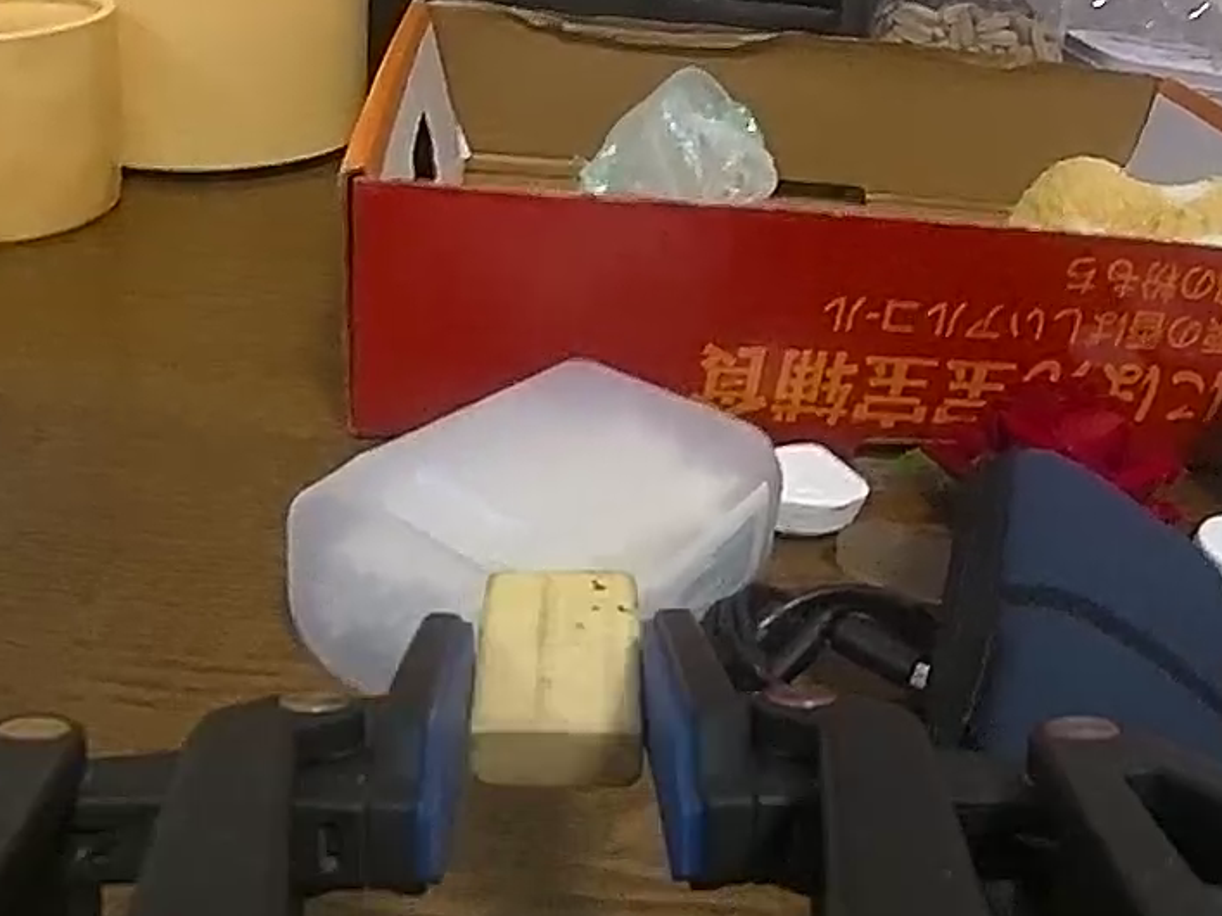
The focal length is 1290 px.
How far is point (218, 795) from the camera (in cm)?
8.3
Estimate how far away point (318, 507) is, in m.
0.235
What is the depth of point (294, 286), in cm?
42.3
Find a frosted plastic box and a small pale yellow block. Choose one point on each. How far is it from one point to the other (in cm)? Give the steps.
Frosted plastic box: at (572, 469), depth ≈ 24.9 cm
Small pale yellow block: at (564, 640), depth ≈ 13.7 cm
Offset in the image plane ≈ 0.7 cm
Depth offset = 24.9 - 13.7 = 11.2 cm
Distance = sqrt(offset in the image plane^2 + depth offset^2) = sqrt(0.7^2 + 11.2^2) = 11.2 cm
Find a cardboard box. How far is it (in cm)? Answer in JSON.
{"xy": [871, 305], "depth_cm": 31.7}
